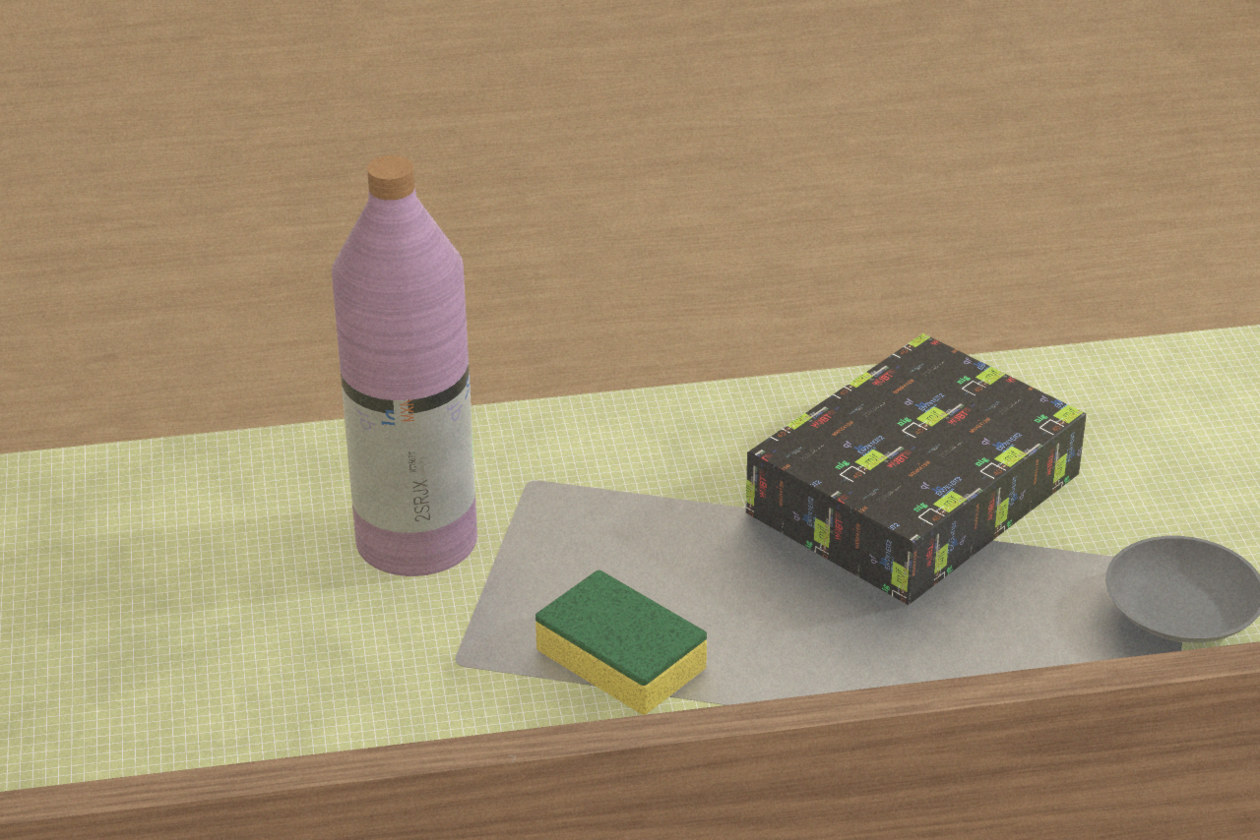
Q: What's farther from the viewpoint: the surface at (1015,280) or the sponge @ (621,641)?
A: surface at (1015,280)
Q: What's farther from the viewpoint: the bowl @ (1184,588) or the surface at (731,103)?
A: surface at (731,103)
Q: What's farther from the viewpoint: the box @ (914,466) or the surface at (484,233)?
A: surface at (484,233)
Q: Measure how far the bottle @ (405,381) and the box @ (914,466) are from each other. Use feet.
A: 1.2
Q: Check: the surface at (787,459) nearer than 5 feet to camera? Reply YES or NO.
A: NO.
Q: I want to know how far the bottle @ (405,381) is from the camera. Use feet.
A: 5.7
